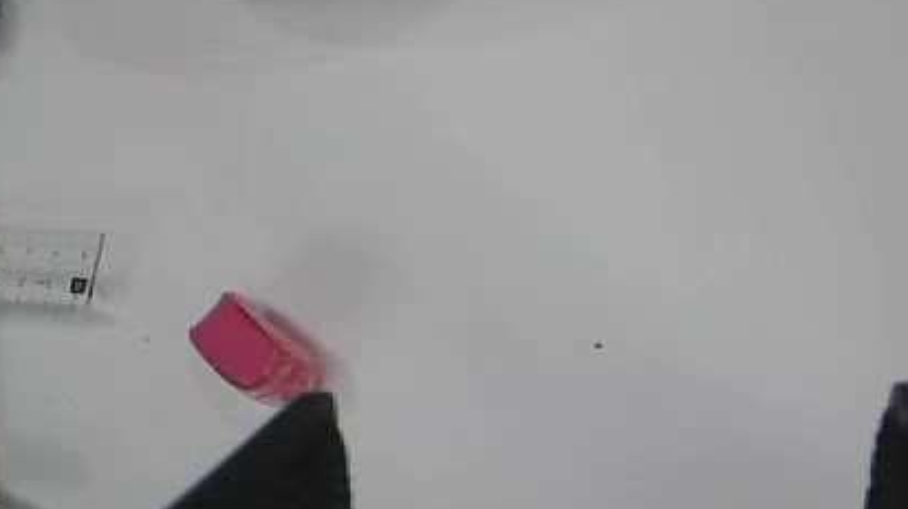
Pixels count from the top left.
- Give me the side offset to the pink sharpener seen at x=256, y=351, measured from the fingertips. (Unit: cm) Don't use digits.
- Left by ten centimetres.
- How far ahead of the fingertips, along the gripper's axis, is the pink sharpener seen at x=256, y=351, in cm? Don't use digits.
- Eighteen centimetres.
